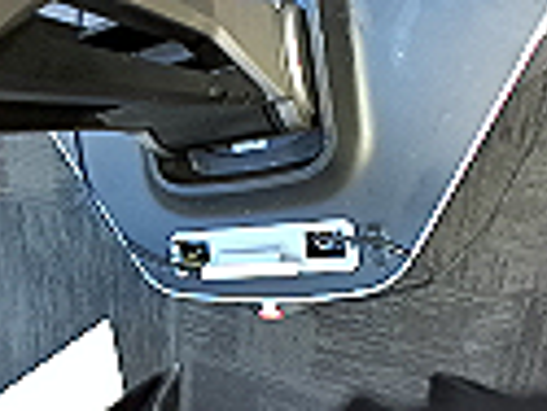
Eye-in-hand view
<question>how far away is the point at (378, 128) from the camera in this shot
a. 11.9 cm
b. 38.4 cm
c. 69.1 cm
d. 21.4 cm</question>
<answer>b</answer>
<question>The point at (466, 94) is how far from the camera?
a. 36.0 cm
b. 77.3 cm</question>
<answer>a</answer>
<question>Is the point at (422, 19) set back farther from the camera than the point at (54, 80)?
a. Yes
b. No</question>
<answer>a</answer>
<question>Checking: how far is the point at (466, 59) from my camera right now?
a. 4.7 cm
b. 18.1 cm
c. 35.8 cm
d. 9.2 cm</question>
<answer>c</answer>
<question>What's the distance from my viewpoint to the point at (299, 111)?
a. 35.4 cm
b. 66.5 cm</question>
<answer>a</answer>
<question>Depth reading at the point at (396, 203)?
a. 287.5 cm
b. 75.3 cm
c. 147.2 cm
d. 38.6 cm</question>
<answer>d</answer>
